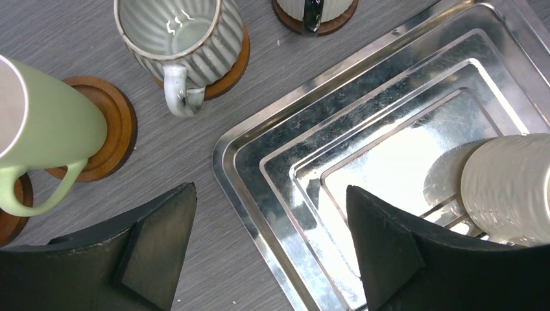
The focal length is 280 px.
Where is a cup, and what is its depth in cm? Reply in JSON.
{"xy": [52, 121], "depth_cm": 20.4}
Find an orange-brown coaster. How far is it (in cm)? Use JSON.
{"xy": [98, 90], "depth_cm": 28.6}
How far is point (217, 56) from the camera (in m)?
0.228
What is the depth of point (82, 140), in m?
0.245
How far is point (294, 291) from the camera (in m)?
0.271
